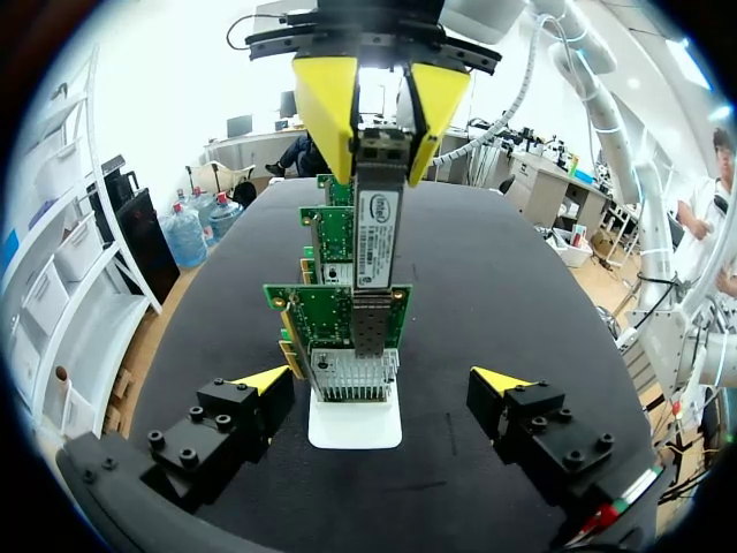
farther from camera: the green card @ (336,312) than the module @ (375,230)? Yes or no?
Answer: yes
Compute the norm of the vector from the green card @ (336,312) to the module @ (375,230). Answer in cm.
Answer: That's roughly 5.3 cm.
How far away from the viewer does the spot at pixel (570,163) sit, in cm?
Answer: Close to 197.3 cm.
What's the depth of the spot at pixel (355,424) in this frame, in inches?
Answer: Around 7.2 in.
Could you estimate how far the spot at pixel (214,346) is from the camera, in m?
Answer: Estimated at 0.225 m.
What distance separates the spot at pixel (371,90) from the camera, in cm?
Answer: Around 210.6 cm.
